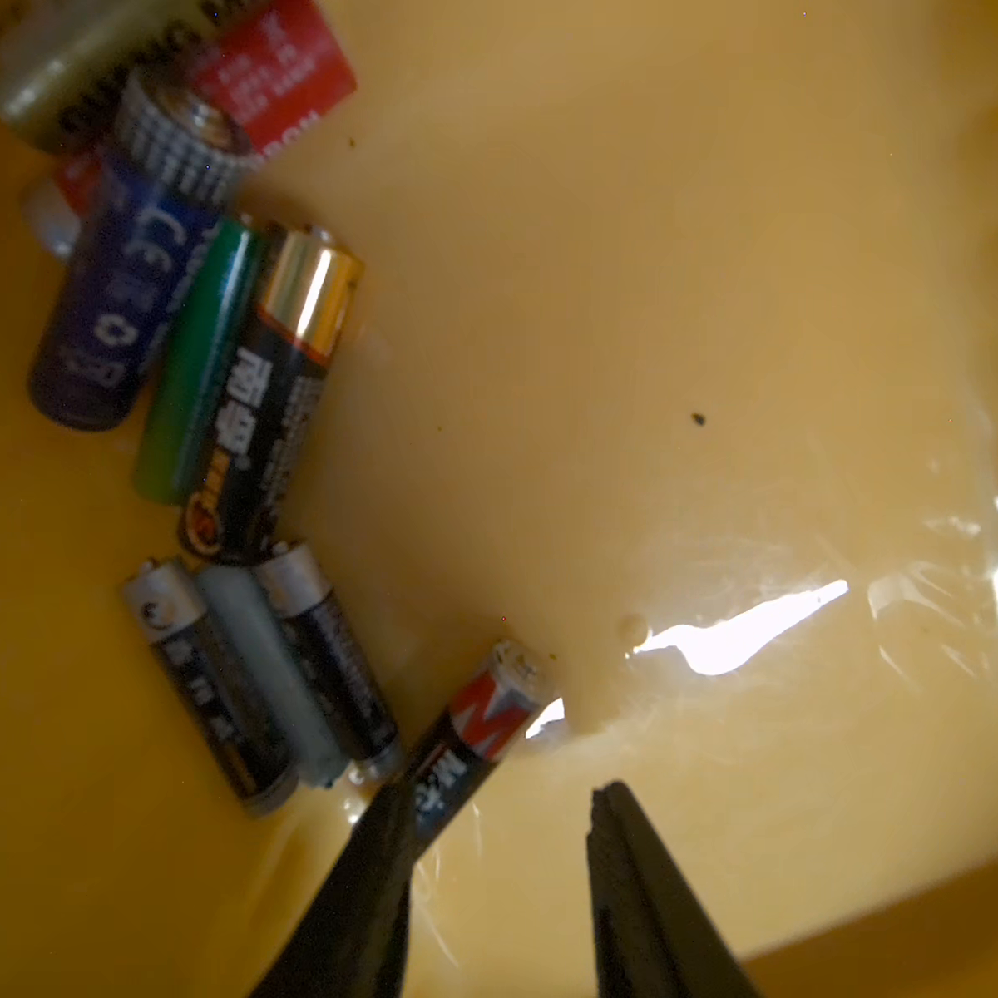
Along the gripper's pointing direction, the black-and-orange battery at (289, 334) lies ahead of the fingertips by 19 mm.
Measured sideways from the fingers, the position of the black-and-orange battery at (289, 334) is 31 mm left.
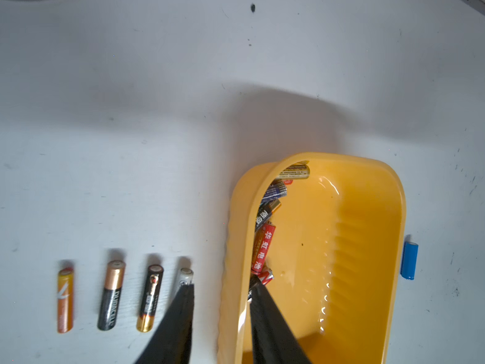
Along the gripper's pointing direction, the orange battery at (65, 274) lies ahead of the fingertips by 45 mm.
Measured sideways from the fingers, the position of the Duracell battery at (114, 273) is 86 mm left.
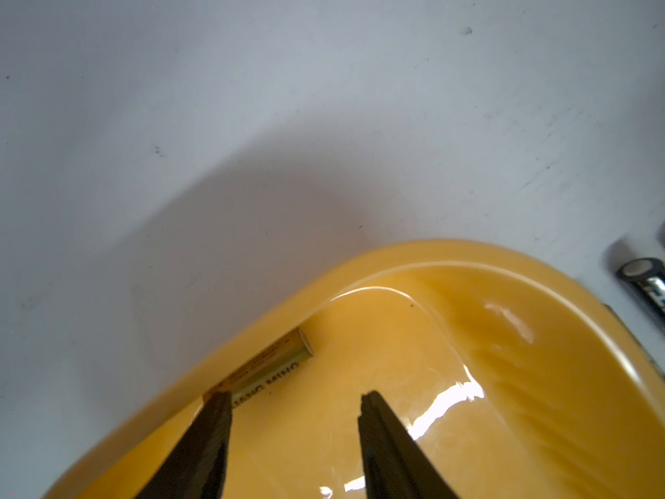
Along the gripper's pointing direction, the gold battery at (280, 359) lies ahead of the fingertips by 18 mm.
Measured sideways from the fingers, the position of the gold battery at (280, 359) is 7 mm left.
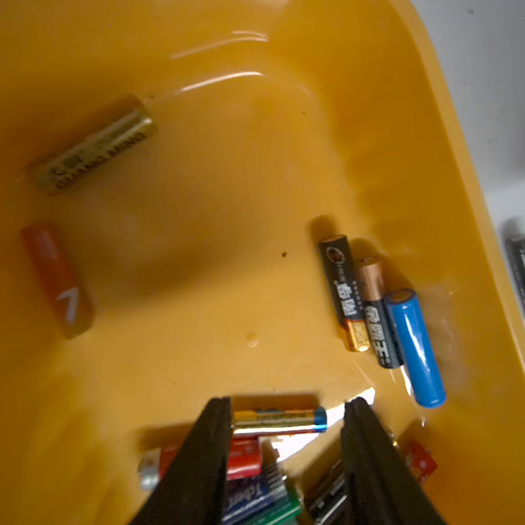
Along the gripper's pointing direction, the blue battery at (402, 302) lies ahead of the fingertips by 53 mm.
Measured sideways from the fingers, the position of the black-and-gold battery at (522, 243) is 125 mm right.
